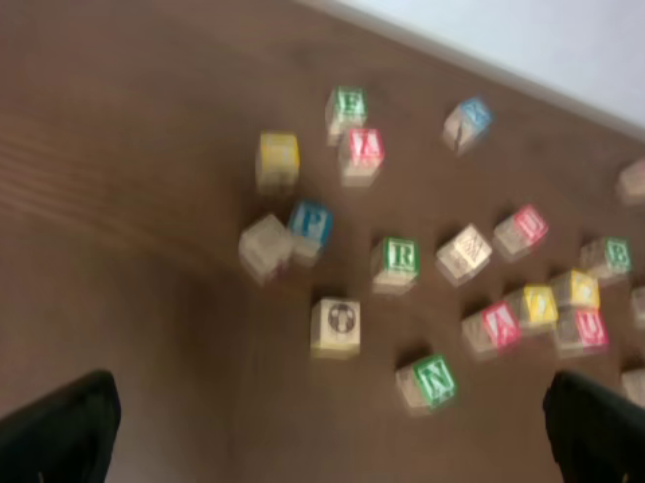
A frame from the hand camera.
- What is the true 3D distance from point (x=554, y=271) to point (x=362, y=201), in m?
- 0.209 m.
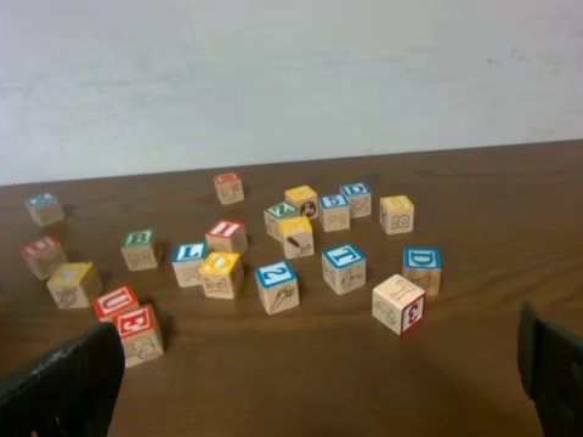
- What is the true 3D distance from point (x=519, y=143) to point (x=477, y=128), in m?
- 0.077 m.
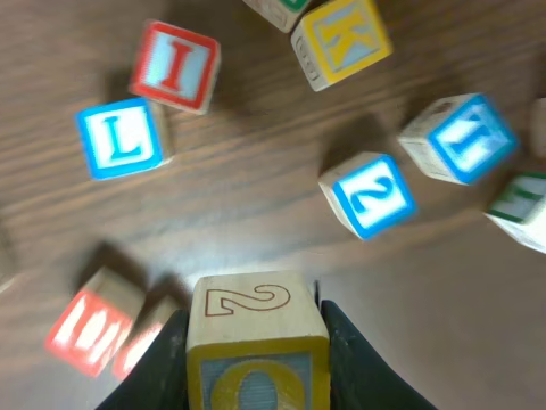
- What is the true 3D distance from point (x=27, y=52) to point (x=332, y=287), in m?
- 0.198 m.
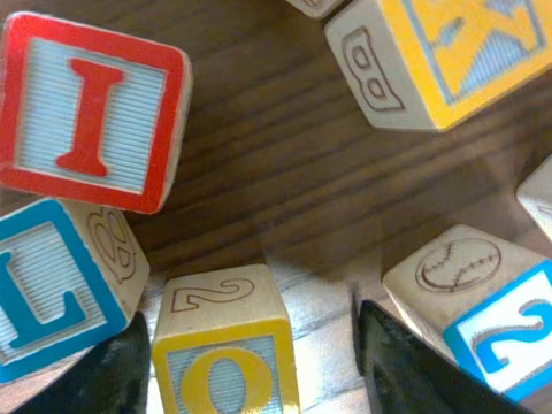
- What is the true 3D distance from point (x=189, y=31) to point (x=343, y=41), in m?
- 0.037 m.
